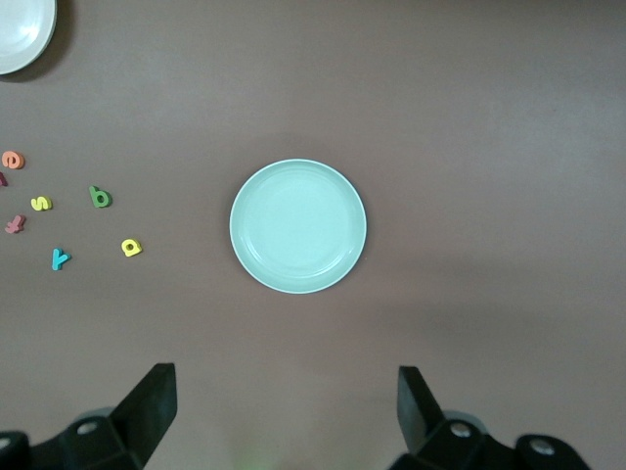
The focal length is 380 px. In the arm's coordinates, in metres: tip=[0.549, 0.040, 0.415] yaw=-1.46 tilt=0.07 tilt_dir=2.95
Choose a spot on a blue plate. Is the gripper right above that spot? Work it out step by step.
Blue plate: at (298, 224)
Spot straight below the gripper: (310, 227)
Error right in the picture ≈ -0.019 m
Error up in the picture ≈ 0.004 m
Picture right, in the arm's axes = (cos(yaw), sin(yaw)) = (cos(-1.46), sin(-1.46)) = (0.111, -0.994)
Picture up, in the arm's axes = (-sin(yaw), cos(yaw)) = (0.994, 0.111)
Move = error right × picture right + error up × picture up = -0.019 × (0.111, -0.994) + 0.004 × (0.994, 0.111) = (0.002, 0.019) m
New position = tip + move = (0.549, 0.040) + (0.002, 0.019) = (0.551, 0.059) m
Length of the move = √(0.002² + 0.019²) = 0.019 m
Lined up (within 0.02 m)? 0.019 < 0.02, so yes
